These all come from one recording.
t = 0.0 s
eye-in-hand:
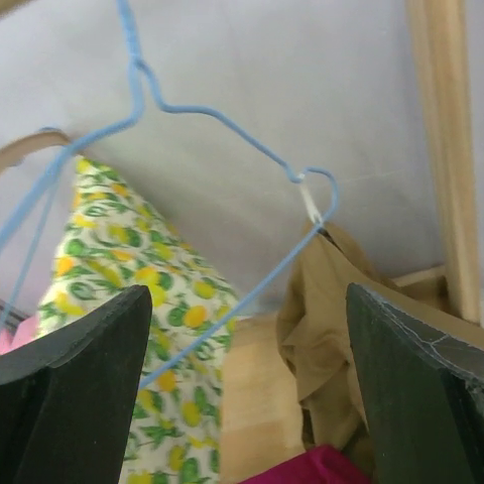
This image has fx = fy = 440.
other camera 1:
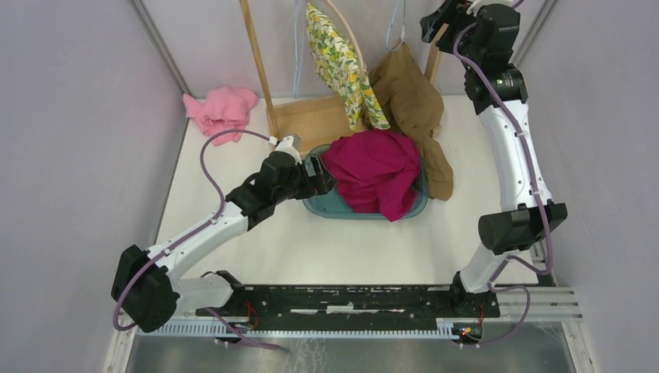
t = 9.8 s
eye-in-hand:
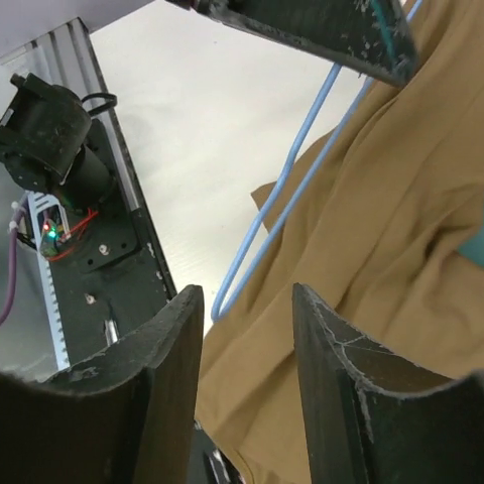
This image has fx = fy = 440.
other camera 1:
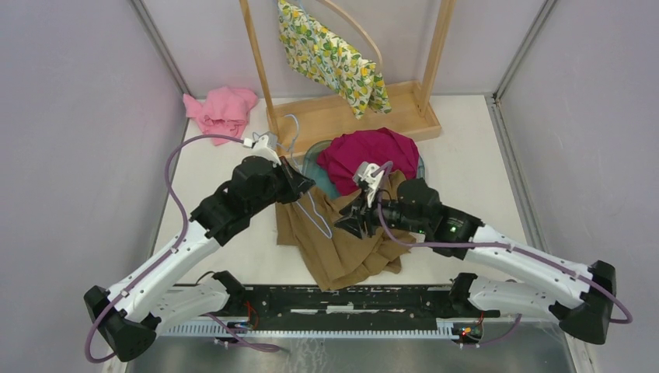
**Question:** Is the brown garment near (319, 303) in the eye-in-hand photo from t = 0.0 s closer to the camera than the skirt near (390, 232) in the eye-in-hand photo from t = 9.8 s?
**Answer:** No.

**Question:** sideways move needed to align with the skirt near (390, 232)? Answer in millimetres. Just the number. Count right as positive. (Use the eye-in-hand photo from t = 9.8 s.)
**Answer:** 100

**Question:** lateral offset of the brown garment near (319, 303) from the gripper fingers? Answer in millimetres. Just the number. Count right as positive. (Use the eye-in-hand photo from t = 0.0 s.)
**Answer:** 64

